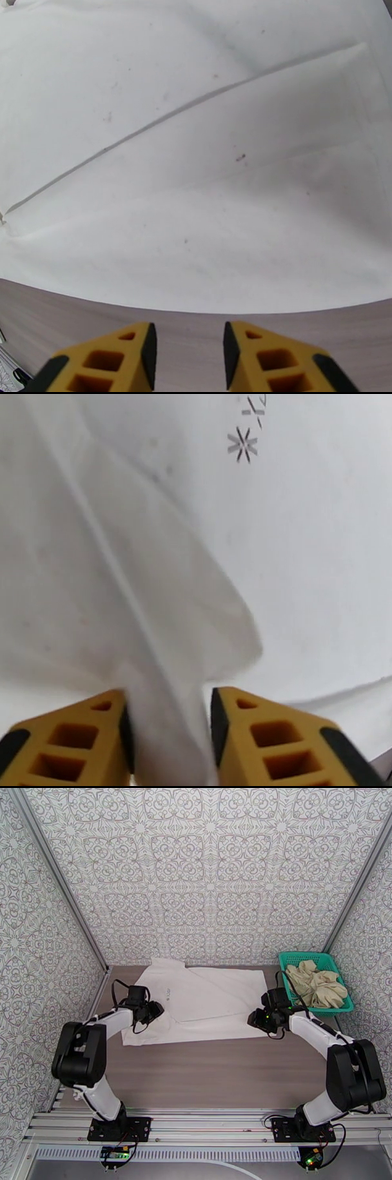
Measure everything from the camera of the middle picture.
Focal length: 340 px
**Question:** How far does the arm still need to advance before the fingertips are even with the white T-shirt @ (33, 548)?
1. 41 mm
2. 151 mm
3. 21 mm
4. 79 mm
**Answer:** 1

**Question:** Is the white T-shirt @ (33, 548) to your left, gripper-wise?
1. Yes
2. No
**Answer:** 1

